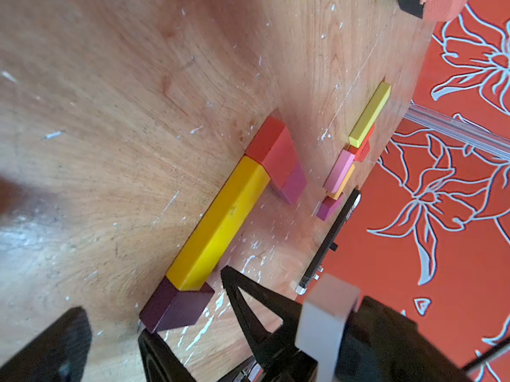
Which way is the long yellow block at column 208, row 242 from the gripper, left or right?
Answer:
left
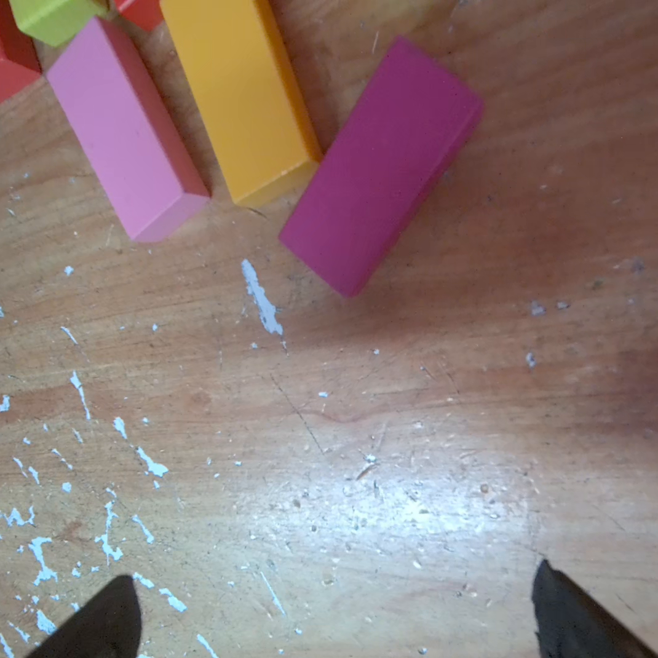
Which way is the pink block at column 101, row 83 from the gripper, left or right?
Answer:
left
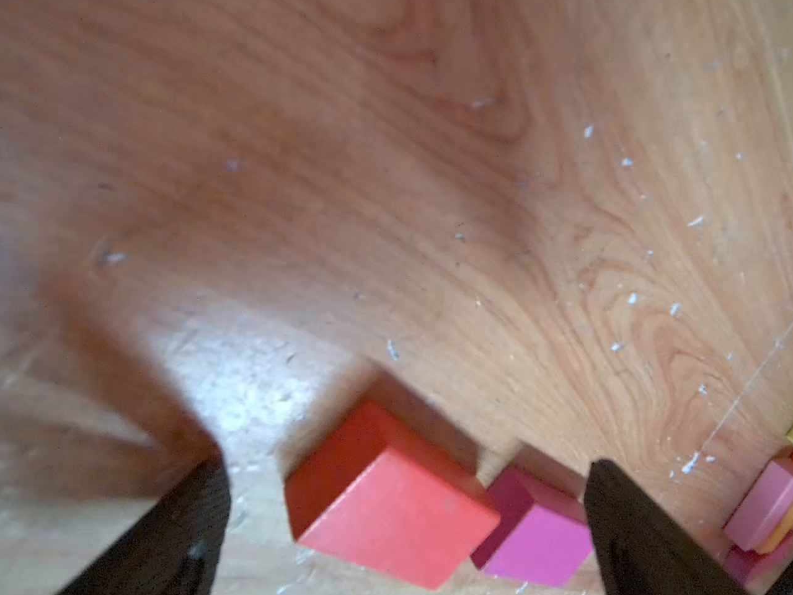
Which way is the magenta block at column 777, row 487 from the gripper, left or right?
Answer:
right
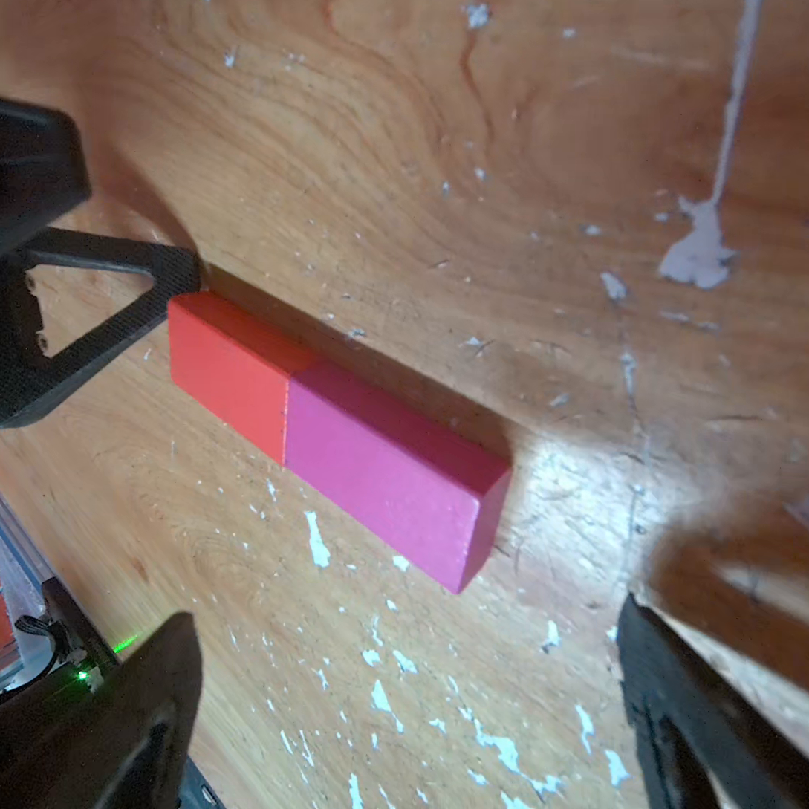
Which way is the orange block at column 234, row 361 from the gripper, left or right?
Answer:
left
